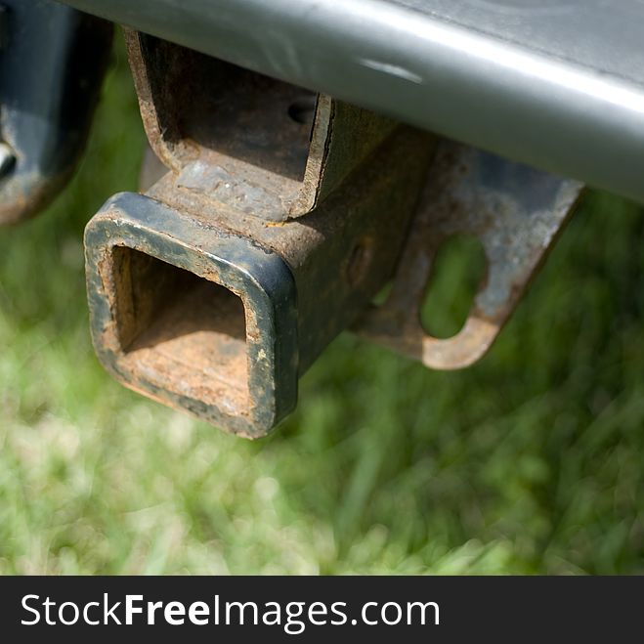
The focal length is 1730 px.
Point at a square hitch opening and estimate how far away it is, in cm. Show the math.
Pixel: (193, 315)
Edges: (97, 215), (288, 412)
Apparent size = √((288 − 97)² + (412 − 215)²) = 274 px
Physical size ≈ 10.0 cm
Distance from the camera = focal length × physical size / apparent size = 1730 × 10.0 / 274 = 63.1 cm
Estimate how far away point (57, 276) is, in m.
0.977
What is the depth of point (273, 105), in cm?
66.7
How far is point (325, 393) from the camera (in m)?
0.925
